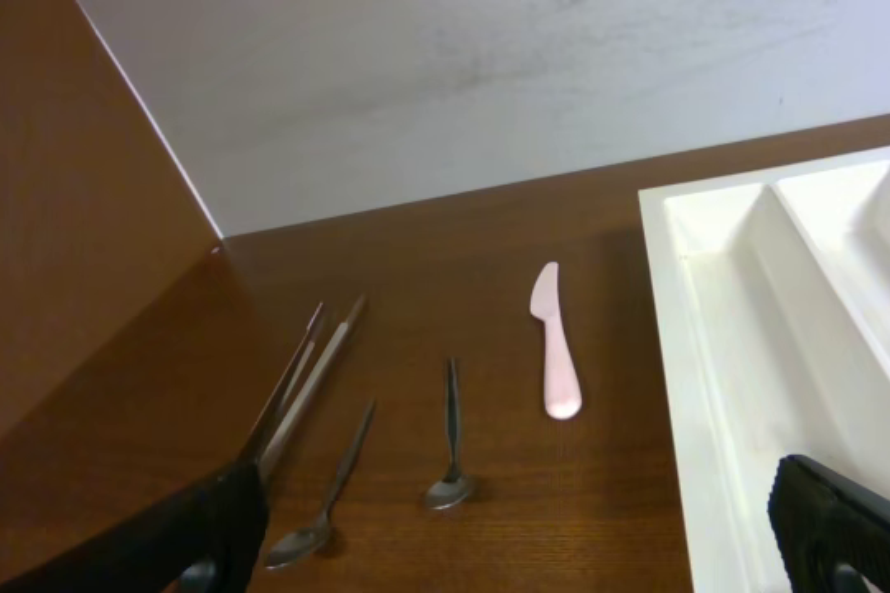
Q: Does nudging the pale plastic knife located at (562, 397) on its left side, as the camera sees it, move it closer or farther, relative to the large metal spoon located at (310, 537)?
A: Farther
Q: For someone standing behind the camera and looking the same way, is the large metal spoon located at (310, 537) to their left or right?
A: Left
